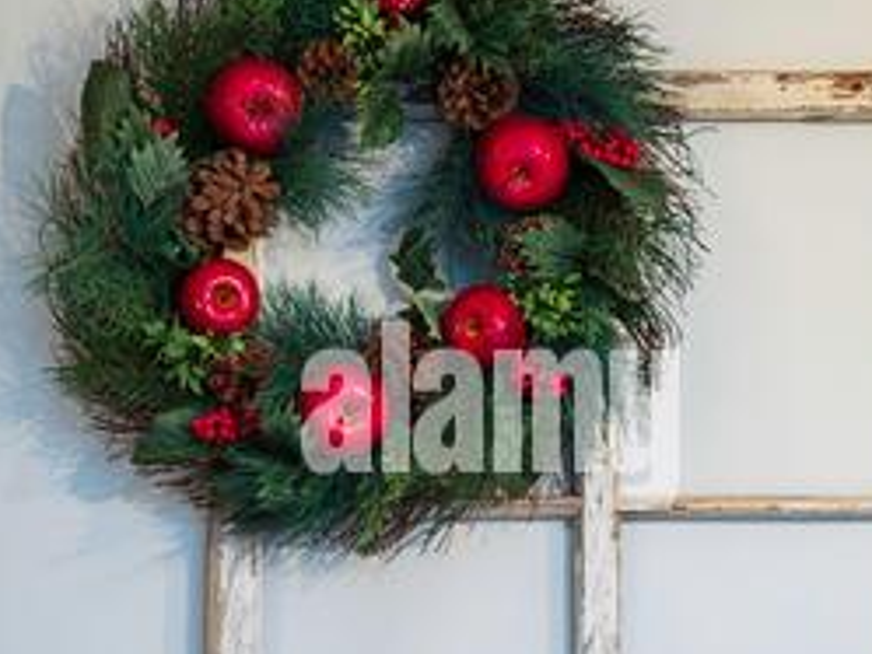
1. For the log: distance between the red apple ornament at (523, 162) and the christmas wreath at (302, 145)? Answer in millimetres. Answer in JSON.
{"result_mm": 186}
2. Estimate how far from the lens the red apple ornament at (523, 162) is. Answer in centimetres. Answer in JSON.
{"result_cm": 190.5}
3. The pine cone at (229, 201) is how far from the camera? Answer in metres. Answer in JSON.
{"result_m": 1.919}
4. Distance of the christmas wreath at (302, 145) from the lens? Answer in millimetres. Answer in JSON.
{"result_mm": 1946}
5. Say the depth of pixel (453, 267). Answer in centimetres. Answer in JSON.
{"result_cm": 198.6}
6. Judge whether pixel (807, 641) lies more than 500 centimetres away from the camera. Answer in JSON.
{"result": false}
